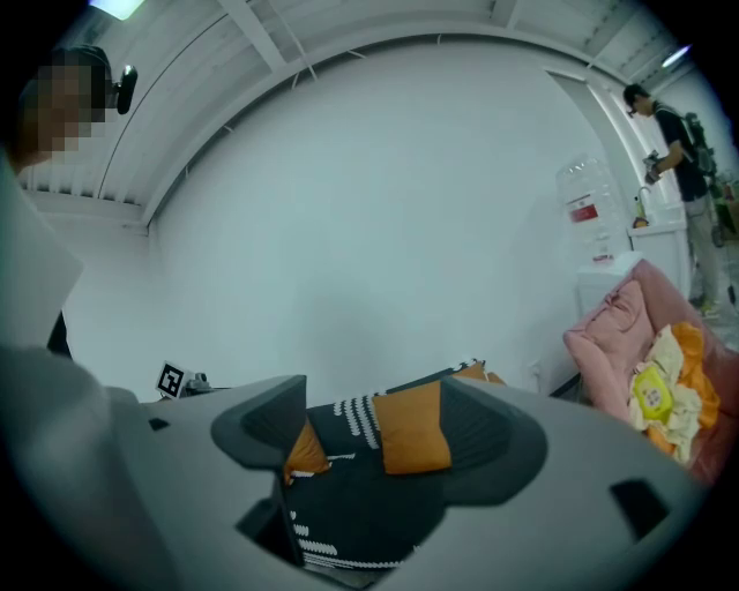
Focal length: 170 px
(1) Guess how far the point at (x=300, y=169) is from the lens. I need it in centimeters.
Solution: 77.0 cm.
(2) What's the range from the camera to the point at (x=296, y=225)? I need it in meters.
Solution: 0.805 m.
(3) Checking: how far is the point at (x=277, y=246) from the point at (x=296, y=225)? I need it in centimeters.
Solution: 14.7 cm.
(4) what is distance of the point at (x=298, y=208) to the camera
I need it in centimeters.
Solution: 79.4 cm.
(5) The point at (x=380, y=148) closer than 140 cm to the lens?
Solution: Yes.
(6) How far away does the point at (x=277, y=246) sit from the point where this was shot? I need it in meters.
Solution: 0.830 m.
